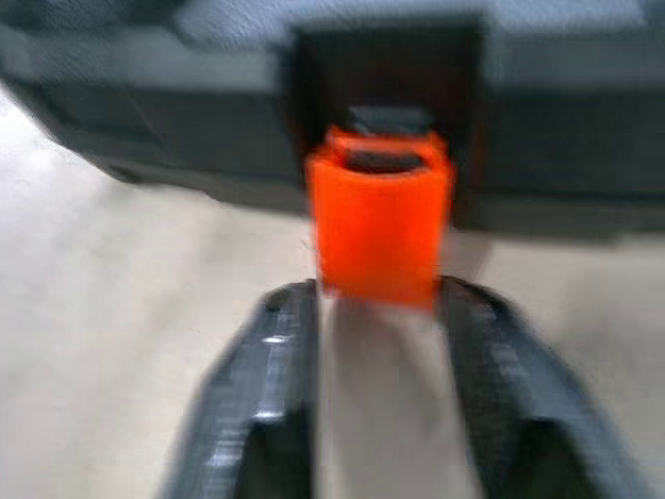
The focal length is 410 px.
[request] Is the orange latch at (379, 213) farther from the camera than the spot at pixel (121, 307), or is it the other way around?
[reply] the spot at pixel (121, 307)
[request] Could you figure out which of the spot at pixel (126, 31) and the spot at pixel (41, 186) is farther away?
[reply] the spot at pixel (41, 186)
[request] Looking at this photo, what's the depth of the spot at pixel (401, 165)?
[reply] 8.2 cm
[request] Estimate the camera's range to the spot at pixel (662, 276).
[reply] 9.6 cm
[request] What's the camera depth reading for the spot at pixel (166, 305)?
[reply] 12.5 cm
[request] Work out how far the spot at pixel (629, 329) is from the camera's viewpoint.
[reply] 9.2 cm
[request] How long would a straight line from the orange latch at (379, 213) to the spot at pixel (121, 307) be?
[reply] 9.3 cm
